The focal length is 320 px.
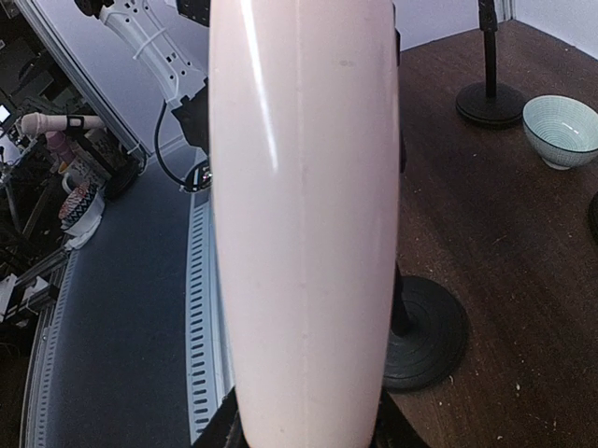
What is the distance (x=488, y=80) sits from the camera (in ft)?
1.20

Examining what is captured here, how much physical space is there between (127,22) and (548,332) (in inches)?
23.46

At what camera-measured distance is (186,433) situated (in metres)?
0.27

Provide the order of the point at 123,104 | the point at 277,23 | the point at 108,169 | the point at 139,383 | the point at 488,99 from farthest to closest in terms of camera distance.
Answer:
the point at 108,169 > the point at 123,104 > the point at 488,99 > the point at 139,383 > the point at 277,23

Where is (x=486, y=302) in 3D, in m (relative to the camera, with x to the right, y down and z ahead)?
(0.168, 0.075, 0.253)

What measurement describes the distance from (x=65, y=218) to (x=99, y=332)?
328mm

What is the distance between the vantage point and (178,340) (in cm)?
35.1

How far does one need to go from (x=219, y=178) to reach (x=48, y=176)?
457.5 centimetres

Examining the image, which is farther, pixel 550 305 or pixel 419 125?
pixel 419 125

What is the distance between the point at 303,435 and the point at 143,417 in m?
0.36

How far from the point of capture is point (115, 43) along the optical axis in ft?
1.68

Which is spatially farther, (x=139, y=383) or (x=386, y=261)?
(x=139, y=383)

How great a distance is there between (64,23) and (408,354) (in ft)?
2.66

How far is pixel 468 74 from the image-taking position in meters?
0.47

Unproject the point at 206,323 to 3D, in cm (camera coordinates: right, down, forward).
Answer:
(-11.6, 12.1, 35.3)

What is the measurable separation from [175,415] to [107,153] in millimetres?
641

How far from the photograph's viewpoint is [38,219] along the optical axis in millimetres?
2751

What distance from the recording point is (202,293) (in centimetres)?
38.5

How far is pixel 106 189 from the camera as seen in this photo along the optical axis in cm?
67.6

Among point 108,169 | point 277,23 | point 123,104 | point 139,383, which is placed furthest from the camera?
point 108,169

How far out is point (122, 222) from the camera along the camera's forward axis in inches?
22.62

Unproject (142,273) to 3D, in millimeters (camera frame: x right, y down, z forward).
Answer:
(-255, 82, 453)

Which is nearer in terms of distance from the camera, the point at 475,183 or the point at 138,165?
the point at 475,183
